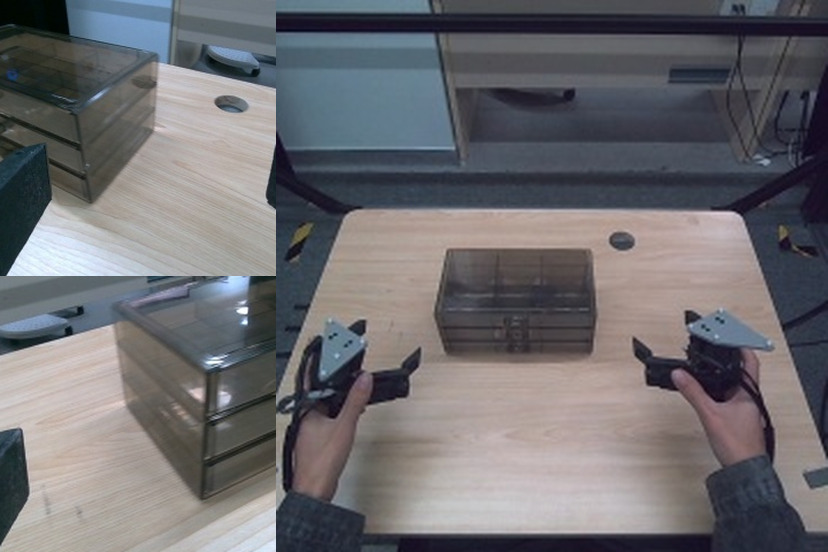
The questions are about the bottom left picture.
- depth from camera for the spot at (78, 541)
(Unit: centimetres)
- Approximately 19.8 centimetres.
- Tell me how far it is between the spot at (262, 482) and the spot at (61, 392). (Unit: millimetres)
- Approximately 222 millimetres.
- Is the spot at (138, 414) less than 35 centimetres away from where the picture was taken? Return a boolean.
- True
